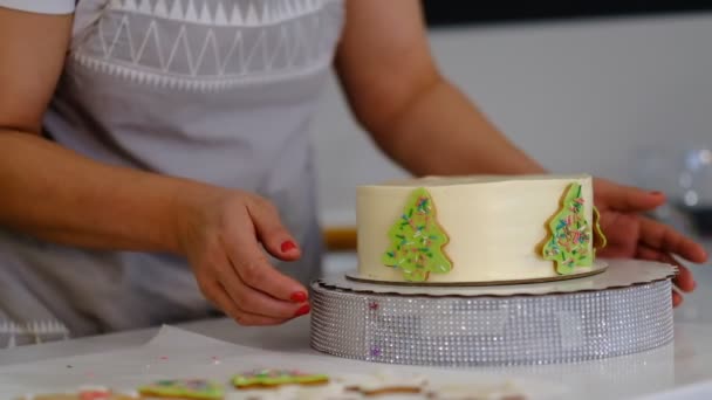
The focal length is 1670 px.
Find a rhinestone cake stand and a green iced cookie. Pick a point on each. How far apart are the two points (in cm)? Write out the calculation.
Rhinestone cake stand: at (497, 319), depth ≈ 139.5 cm
Green iced cookie: at (276, 378), depth ≈ 133.1 cm
Difference across the image ≈ 18.5 cm
Depth difference = 139.5 − 133.1 = 6.4 cm
Straight-line distance = √(difference across the image² + depth difference²) = √(18.5² + 6.4²) = 19.6 cm
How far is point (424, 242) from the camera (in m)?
1.456
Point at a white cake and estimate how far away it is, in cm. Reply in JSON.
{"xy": [476, 229], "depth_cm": 145.7}
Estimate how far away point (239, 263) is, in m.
1.425
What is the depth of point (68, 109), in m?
1.756
